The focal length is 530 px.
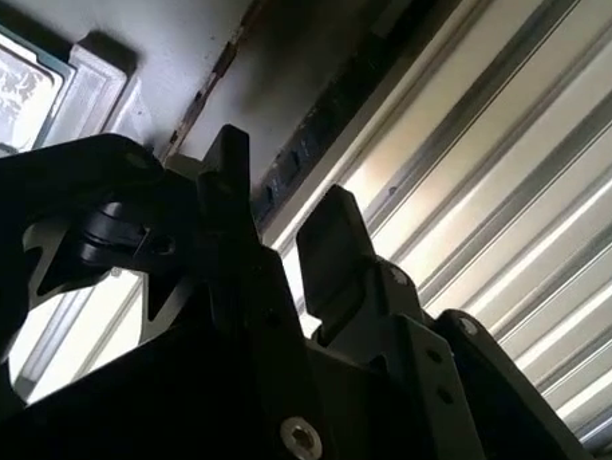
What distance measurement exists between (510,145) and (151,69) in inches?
4.93

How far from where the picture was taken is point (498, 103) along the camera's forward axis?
0.182 metres

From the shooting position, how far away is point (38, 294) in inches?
3.34

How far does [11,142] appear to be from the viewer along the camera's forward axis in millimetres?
156

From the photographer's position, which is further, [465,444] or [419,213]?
[419,213]

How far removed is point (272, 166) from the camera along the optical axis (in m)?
0.177

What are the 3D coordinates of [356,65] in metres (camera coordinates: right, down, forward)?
(0.015, -0.050, 0.161)

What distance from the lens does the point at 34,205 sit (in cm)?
8.1

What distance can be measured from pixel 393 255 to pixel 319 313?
0.090 metres

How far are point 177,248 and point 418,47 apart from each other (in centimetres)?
10.8

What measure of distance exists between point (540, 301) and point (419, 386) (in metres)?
0.166

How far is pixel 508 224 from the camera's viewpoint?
0.681ft

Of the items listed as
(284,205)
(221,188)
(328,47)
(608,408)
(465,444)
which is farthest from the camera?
(608,408)

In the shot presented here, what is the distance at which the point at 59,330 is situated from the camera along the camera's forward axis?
22.2 cm

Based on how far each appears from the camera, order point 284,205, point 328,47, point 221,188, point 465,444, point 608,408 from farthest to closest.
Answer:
point 608,408
point 284,205
point 328,47
point 221,188
point 465,444

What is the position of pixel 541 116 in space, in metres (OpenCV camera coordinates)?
(0.080, -0.039, 0.186)

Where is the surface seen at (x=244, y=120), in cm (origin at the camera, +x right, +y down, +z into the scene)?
(-2.0, -3.5, 16.8)

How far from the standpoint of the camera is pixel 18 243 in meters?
0.073

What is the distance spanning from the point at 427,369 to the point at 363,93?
0.314 feet

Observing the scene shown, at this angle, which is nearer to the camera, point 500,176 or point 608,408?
point 500,176

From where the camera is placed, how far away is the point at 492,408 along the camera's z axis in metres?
0.098

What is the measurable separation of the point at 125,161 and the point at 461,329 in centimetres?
7.6

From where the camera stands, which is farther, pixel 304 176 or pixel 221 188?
pixel 304 176
